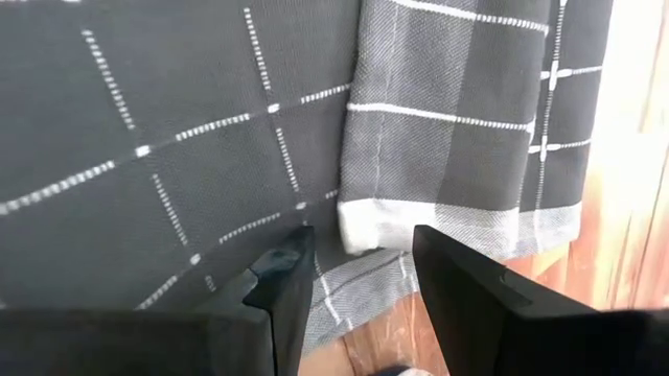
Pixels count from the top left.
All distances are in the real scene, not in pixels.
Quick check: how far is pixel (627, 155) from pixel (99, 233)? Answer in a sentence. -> The distance of pixel (627, 155) from pixel (99, 233) is about 0.299 metres.
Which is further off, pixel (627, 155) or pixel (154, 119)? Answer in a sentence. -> Measured from the camera, the farther of pixel (627, 155) and pixel (154, 119) is pixel (627, 155).
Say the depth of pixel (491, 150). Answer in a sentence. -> Pixel (491, 150) sits 0.128 metres from the camera.
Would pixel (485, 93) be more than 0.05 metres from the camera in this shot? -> Yep
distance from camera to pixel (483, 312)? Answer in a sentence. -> Looking through the camera, pixel (483, 312) is about 0.067 metres away.
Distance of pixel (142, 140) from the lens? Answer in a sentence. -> Pixel (142, 140) sits 0.080 metres from the camera.
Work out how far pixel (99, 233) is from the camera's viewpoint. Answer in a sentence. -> The range from the camera to pixel (99, 233) is 0.079 metres.
